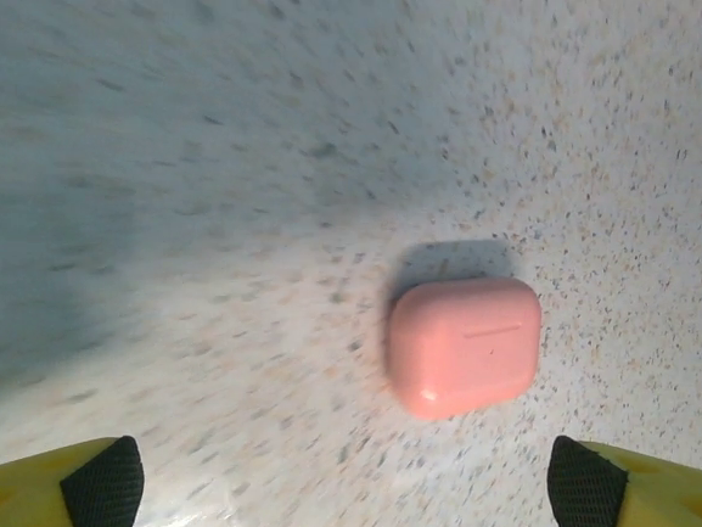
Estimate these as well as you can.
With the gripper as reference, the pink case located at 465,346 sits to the right.
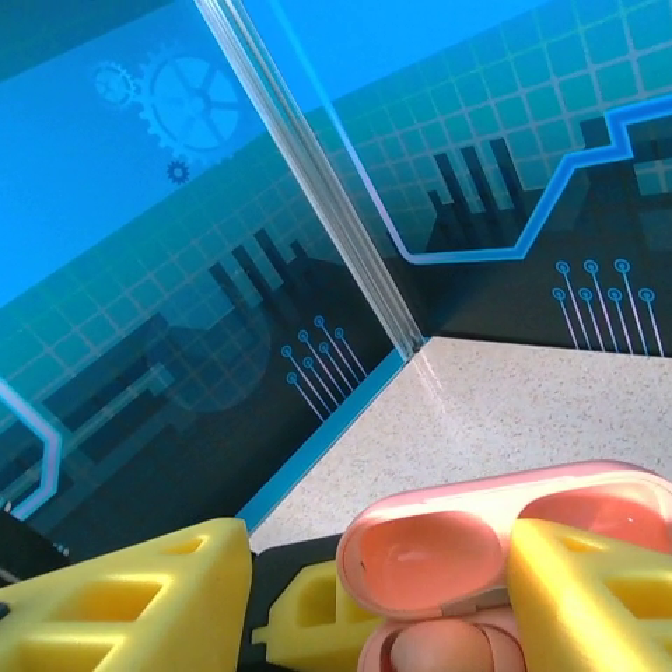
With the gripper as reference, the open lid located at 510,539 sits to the right.
